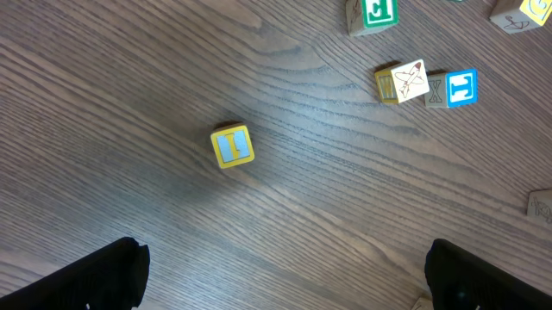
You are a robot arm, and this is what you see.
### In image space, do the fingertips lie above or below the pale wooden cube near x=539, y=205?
The fingertips appear below the pale wooden cube near x=539, y=205 in the camera image.

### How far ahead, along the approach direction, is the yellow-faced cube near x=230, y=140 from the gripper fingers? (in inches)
That'd be 5 in.

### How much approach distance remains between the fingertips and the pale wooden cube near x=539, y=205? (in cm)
Around 18 cm to go.

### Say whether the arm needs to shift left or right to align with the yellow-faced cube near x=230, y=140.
Going by the photo, left.

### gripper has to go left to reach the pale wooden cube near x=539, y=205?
no

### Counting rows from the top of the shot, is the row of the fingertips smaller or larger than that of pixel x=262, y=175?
The row number is larger for the fingertips.

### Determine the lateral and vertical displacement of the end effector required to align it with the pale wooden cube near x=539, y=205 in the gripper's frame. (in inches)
Move the gripper 11 in to the right and 4 in down.

